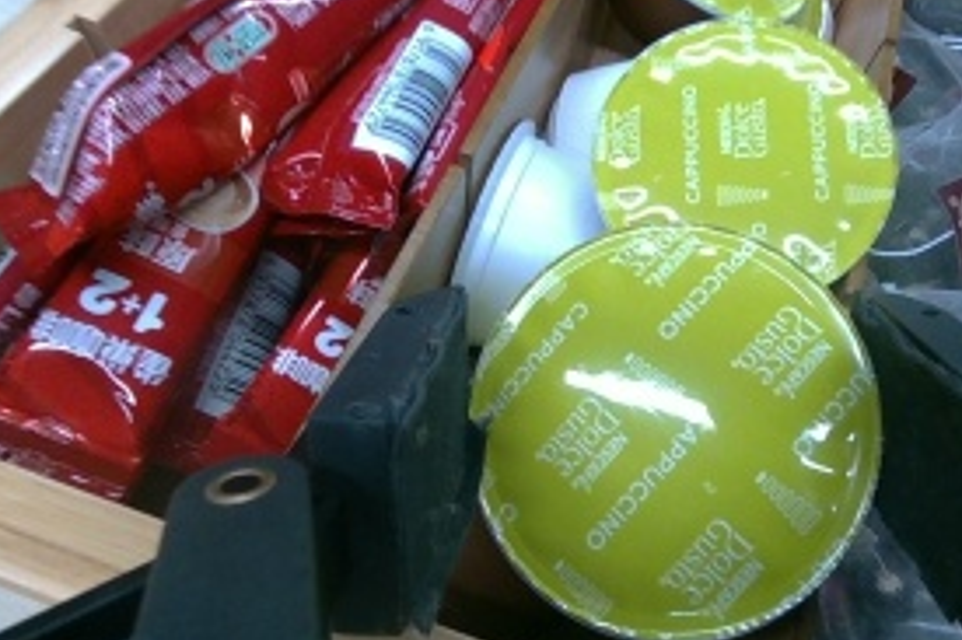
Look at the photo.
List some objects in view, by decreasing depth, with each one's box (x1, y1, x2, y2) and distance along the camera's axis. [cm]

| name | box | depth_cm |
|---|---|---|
| red coffee sachet | [150, 220, 332, 476] | 15.3 |
| red coffee sachet | [185, 231, 406, 469] | 13.1 |

